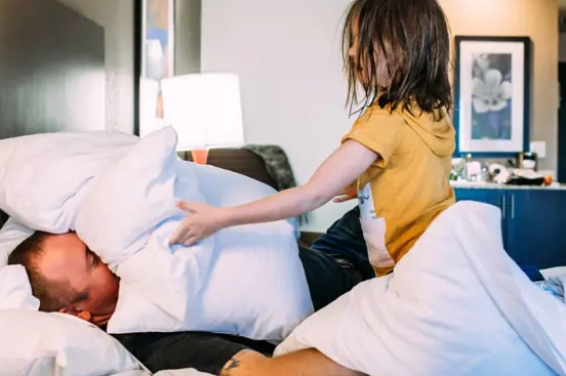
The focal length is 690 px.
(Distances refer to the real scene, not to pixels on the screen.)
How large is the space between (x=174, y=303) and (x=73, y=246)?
0.25 metres

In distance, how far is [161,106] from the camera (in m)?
2.98

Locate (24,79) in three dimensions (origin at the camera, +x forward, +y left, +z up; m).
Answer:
(1.59, 0.60, 0.25)

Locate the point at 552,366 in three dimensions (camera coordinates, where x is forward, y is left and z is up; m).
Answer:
(1.00, -0.40, -0.26)

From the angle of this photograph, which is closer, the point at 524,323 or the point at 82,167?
the point at 524,323

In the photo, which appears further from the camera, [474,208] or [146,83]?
[146,83]

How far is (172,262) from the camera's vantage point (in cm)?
118

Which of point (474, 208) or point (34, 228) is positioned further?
point (34, 228)

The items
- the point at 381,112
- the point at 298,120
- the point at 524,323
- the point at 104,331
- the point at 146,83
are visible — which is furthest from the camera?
the point at 298,120

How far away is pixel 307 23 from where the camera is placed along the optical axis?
12.7ft

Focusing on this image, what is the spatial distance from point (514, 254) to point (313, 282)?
3308 millimetres

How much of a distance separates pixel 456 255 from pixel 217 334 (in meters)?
0.51

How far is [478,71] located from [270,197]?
419 cm

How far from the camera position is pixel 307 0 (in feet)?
12.8

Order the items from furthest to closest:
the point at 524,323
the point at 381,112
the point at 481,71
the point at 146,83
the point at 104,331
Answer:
1. the point at 481,71
2. the point at 146,83
3. the point at 381,112
4. the point at 104,331
5. the point at 524,323

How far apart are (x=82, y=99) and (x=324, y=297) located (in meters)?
0.94

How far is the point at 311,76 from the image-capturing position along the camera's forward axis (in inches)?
153

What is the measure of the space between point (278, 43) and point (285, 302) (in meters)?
2.79

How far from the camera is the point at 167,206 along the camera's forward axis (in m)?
1.22

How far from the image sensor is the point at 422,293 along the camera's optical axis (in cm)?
101

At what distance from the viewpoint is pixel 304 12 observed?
12.8ft

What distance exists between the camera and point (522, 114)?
16.7 feet

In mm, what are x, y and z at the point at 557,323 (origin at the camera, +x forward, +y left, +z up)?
(1006, -405, -200)
